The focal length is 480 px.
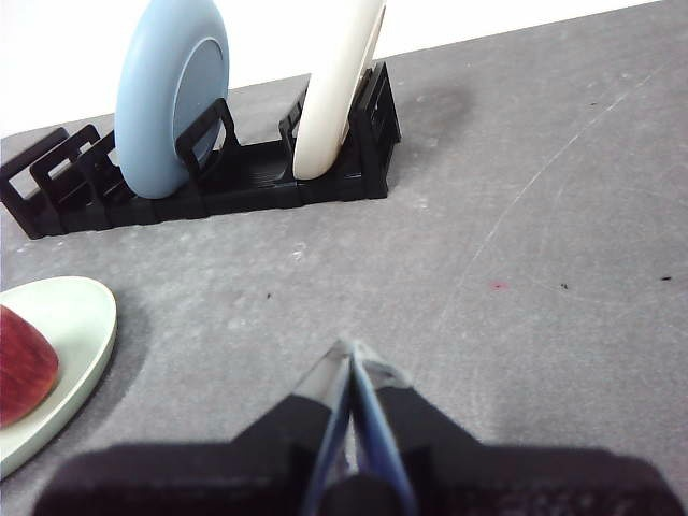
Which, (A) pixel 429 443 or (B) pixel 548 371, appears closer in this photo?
(A) pixel 429 443

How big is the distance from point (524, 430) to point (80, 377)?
11.07 inches

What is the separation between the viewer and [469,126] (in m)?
0.480

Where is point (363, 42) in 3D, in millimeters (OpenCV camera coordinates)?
(8, -150, 341)

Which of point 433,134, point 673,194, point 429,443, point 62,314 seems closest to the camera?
point 429,443

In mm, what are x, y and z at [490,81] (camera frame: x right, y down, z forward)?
(158, -200, 555)

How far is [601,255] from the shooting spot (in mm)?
295

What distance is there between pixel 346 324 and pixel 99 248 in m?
0.294

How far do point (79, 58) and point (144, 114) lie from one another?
0.559 m

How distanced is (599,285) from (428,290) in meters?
0.098

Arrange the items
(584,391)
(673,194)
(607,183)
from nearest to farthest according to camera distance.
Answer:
(584,391)
(673,194)
(607,183)

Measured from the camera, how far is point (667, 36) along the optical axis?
1.726ft

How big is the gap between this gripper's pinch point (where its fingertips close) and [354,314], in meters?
0.179

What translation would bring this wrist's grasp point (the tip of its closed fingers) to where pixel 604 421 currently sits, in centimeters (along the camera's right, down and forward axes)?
(11.2, 4.8, 8.2)

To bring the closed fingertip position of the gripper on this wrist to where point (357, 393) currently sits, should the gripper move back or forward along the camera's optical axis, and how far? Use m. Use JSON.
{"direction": "back", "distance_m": 0.025}

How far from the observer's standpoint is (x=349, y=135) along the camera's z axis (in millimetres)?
409

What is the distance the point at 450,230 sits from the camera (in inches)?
13.96

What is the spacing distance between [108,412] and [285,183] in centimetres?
22.8

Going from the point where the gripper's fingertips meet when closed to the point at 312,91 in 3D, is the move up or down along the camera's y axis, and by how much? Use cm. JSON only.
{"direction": "up", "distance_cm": 14.6}

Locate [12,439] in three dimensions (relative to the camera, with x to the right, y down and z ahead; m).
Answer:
(-0.209, 0.113, 0.298)

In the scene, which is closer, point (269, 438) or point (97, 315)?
point (269, 438)

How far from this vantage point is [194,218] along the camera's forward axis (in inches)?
18.48

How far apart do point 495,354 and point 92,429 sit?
0.238 m

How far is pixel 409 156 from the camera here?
1.522 ft

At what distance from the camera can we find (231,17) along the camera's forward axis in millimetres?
719

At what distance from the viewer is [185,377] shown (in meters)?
0.305

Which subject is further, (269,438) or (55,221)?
(55,221)
